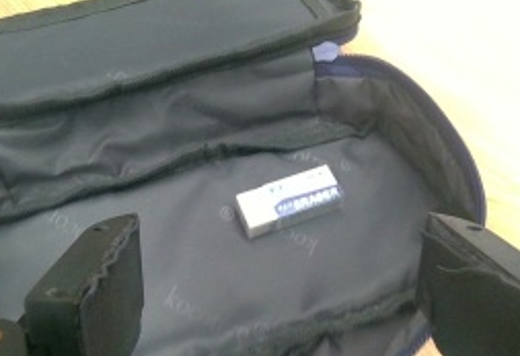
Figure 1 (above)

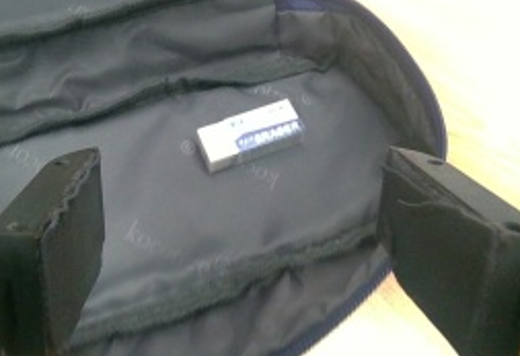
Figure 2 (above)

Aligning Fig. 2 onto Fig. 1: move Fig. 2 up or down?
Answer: Down
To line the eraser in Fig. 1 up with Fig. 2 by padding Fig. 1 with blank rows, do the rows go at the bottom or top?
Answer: Bottom
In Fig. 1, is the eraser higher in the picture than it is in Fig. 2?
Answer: No
